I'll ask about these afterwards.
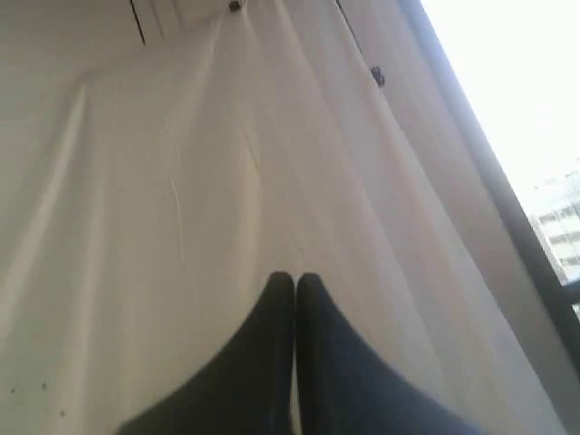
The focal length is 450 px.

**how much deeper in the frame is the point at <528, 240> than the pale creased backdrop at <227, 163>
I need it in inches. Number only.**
21

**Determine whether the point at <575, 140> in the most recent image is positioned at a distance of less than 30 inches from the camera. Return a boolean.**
false

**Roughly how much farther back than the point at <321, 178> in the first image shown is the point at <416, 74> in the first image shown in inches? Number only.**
20

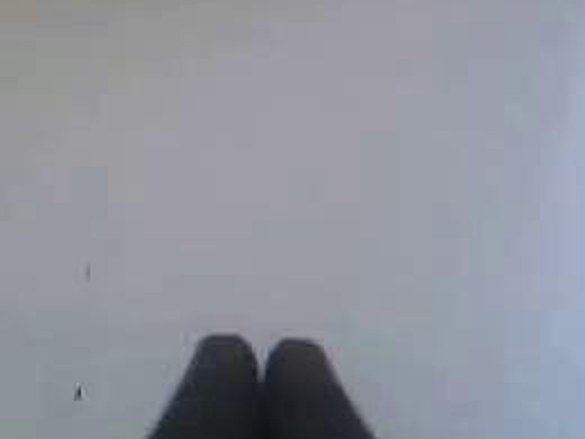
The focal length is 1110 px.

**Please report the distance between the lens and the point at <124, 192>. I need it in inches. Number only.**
18

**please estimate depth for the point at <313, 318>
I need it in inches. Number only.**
16

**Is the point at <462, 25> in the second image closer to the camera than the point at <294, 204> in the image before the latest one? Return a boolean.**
false

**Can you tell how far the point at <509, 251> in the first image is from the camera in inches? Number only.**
41

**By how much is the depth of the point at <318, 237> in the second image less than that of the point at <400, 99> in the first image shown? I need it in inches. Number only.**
23

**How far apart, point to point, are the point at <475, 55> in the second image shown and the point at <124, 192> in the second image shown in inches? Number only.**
9

